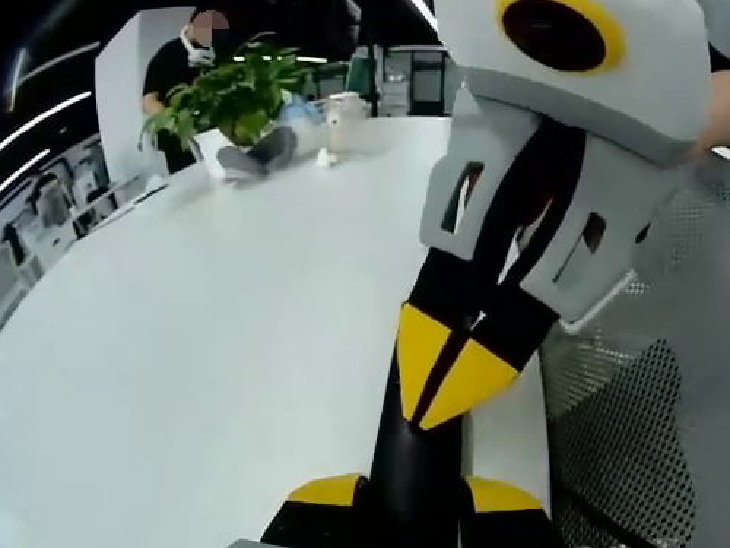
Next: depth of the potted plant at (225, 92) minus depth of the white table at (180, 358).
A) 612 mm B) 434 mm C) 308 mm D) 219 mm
C

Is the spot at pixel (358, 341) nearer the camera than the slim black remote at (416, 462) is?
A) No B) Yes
A

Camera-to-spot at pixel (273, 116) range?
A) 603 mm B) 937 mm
A

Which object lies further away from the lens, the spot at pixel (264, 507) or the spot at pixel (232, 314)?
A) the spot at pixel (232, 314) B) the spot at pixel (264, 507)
A

